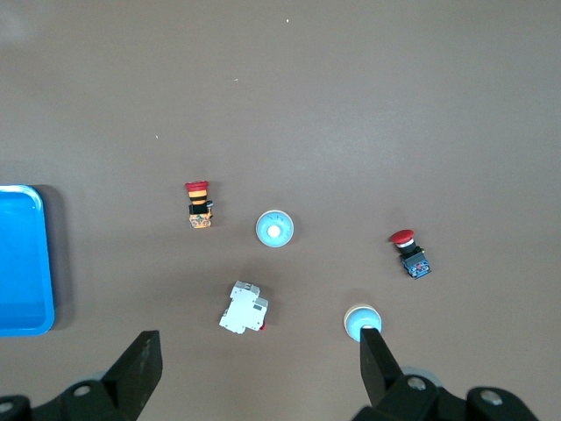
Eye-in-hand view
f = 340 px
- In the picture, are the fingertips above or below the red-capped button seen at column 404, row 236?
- Below.
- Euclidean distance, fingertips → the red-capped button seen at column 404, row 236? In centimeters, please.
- 44.8 centimeters.
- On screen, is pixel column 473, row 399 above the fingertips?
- No.
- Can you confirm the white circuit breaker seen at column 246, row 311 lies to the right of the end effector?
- No.
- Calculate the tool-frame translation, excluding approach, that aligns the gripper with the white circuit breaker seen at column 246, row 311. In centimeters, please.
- Left: 4.5 centimeters, then down: 15.5 centimeters.
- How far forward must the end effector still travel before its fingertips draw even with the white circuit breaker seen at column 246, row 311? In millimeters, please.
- 393 millimeters.
